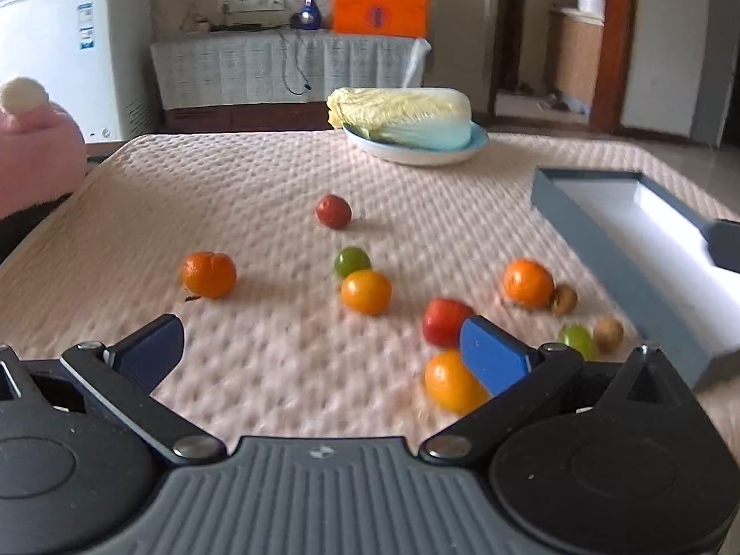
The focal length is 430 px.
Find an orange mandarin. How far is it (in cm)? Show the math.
Pixel: (209, 274)
Endpoints: (180, 271), (237, 279)
Size in the image = sqrt((237 - 180)**2 + (279 - 271)**2) = 58 px
Actual size ~ 4.2 cm
Distance from the camera = focal length * actual size / size in the image = 430 * 4.2 / 58 = 31.1 cm
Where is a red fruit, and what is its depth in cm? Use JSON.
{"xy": [333, 211], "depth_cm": 38.8}
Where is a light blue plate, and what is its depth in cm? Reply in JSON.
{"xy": [413, 153], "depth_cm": 50.8}
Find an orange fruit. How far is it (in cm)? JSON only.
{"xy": [451, 380], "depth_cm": 21.1}
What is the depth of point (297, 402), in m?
0.23
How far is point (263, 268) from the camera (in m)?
0.34
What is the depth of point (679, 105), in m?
2.23
